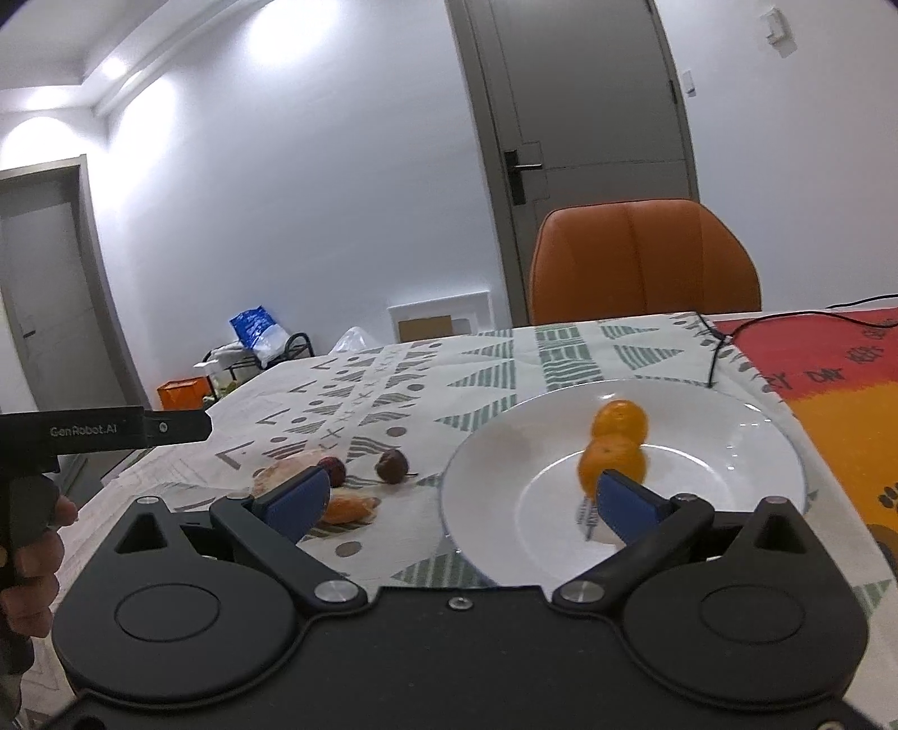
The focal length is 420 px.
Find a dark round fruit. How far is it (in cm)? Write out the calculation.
Pixel: (391, 465)
Opposite edges: (381, 455), (405, 480)
Span in the image = √((405 - 381)² + (480 - 455)²) = 35 px
Physical span ≈ 2.6 cm
Depth = focal length × physical span / span in the image = 420 × 2.6 / 35 = 31.2 cm
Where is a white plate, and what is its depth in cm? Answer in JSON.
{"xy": [730, 449], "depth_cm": 22.2}
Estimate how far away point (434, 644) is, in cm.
4.6
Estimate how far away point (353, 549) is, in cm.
24.4
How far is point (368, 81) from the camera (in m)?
1.504
